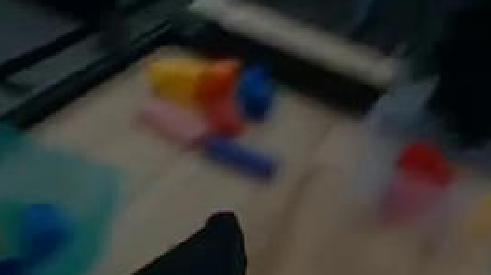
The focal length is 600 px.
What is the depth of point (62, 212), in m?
0.47
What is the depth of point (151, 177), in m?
0.56
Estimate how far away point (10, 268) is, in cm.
42.2
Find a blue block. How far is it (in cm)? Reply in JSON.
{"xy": [45, 233], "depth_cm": 43.3}
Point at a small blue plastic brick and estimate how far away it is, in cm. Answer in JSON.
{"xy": [255, 90], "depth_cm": 67.8}
